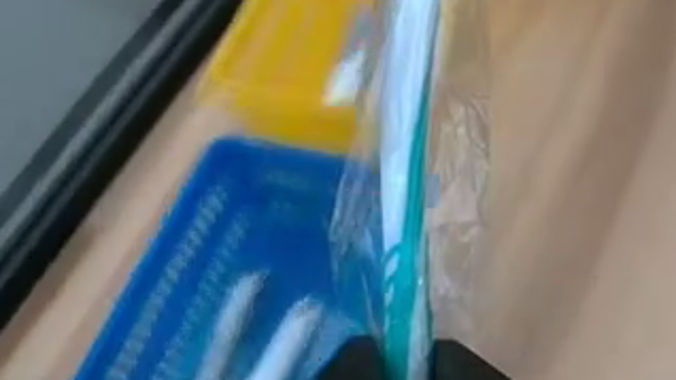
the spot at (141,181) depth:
41.2 cm
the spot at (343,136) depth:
35.6 cm
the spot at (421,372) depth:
9.9 cm
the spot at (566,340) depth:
30.2 cm
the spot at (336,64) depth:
41.6 cm
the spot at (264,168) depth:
33.7 cm
